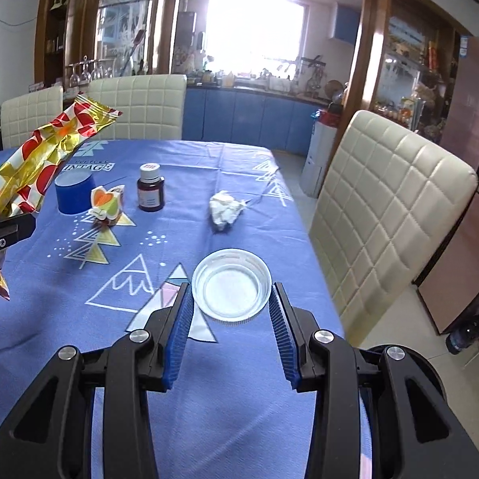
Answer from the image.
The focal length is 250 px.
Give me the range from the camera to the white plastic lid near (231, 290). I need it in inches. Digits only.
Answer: 4.9
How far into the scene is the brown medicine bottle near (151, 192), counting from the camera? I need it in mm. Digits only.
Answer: 357
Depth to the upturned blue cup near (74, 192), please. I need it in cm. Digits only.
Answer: 33.6
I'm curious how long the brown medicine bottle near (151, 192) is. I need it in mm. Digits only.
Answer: 76
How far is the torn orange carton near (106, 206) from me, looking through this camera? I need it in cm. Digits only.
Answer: 32.0
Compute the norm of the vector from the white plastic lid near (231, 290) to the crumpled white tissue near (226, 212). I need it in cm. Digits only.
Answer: 22.4
